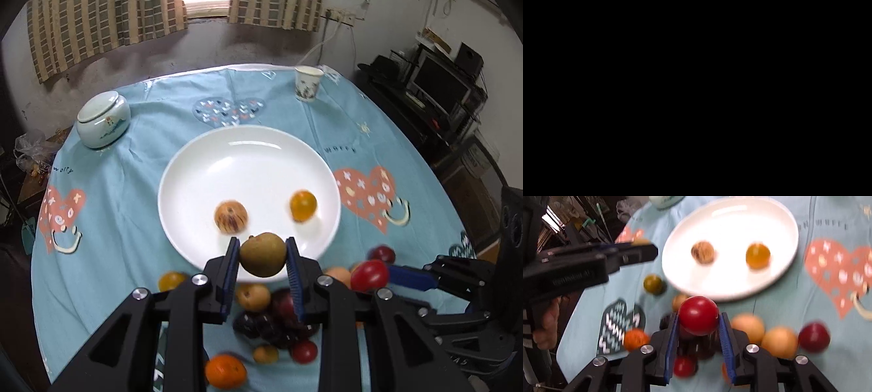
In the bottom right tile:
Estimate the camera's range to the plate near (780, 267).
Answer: The camera is 21.2cm from the plate near (780, 267).
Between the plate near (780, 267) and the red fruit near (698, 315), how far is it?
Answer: Around 15.5cm.
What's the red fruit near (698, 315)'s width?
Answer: The red fruit near (698, 315): about 2.9cm.
